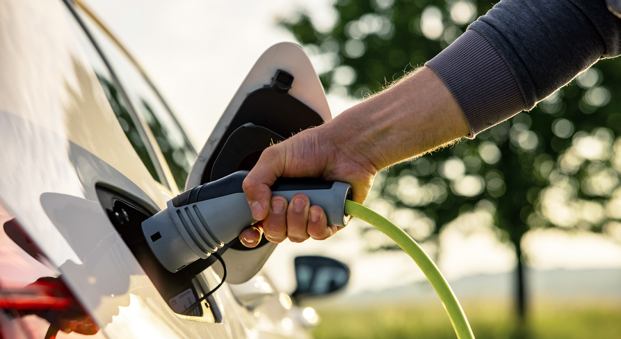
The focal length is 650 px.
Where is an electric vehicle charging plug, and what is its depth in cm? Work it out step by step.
Position in the image: (226, 215)
Opposite edges: (146, 237), (347, 183)
Span in the image = √((347 − 146)² + (237 − 183)²) = 208 px
Physical span ≈ 17.5 cm
Distance = focal length × physical span / span in the image = 650 × 17.5 / 208 = 54.7 cm
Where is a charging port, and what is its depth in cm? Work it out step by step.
Position in the image: (158, 275)
Opposite edges: (97, 185), (212, 321)
Span in the image = √((212 − 97)² + (321 − 185)²) = 178 px
Physical span ≈ 14.4 cm
Distance = focal length × physical span / span in the image = 650 × 14.4 / 178 = 52.6 cm
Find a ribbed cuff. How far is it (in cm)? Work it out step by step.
Position in the image: (478, 81)
Opposite edges: (453, 43), (504, 120)
Span in the image = √((504 − 453)² + (120 − 43)²) = 92 px
Physical span ≈ 9.3 cm
Distance = focal length × physical span / span in the image = 650 × 9.3 / 92 = 65.7 cm
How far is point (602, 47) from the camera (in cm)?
63.4
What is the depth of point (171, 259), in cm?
52.5
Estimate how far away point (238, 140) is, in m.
0.617
